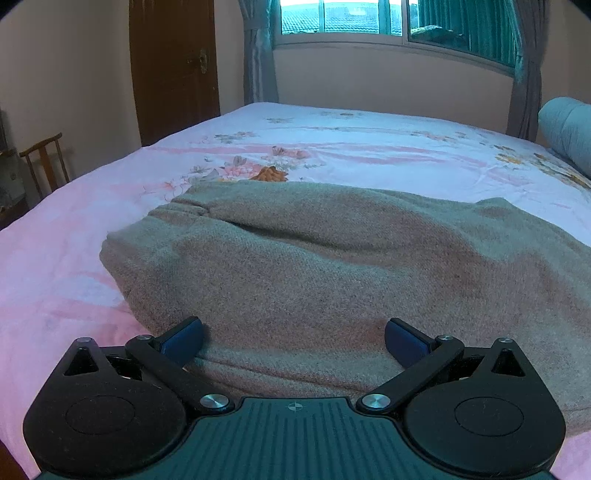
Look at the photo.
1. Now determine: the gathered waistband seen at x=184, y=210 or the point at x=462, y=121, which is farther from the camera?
The point at x=462, y=121, I'd say.
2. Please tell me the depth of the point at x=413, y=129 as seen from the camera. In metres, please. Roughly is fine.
Approximately 0.68 m.
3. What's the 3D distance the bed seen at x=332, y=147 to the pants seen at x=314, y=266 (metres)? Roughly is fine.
Just about 0.39 m.
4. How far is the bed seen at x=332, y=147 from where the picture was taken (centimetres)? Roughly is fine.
Close to 48 cm.
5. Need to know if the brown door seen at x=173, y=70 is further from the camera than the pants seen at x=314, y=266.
yes
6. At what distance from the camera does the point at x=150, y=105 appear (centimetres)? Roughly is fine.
The depth is 173 cm.
